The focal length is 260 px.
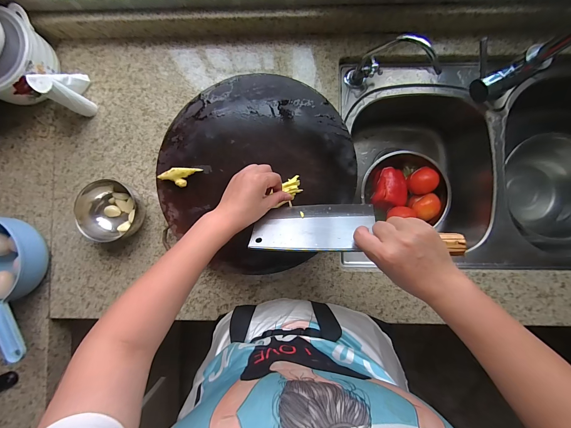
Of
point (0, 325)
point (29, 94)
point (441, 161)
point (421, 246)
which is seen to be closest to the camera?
point (421, 246)

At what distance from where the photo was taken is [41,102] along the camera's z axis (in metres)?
0.54

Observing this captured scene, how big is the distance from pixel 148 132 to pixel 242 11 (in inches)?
11.62

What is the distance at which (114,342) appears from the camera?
283 mm

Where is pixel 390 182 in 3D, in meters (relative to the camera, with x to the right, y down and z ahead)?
(0.246, -0.074, 0.618)

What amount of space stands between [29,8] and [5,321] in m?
0.57

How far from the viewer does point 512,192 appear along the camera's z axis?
68.6 cm

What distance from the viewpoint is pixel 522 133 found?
0.77 meters

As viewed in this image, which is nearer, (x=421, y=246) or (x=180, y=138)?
(x=421, y=246)

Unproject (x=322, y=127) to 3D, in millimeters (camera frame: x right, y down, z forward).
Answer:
(67, -159, 484)

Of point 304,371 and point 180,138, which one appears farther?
point 180,138

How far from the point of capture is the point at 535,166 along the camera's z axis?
647mm

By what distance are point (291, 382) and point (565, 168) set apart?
0.79m

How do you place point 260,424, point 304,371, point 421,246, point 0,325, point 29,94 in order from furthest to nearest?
1. point 29,94
2. point 0,325
3. point 421,246
4. point 304,371
5. point 260,424

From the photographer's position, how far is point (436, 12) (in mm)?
485

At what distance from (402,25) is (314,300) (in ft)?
1.84

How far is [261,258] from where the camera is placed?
0.49m

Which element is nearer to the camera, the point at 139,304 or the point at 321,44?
the point at 139,304

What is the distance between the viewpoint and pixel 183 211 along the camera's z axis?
489mm

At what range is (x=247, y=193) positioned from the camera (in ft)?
1.26

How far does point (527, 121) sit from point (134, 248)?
3.496 ft

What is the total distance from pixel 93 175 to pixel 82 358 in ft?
1.31

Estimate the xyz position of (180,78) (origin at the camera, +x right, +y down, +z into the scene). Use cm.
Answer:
(-21.6, -27.8, 54.2)
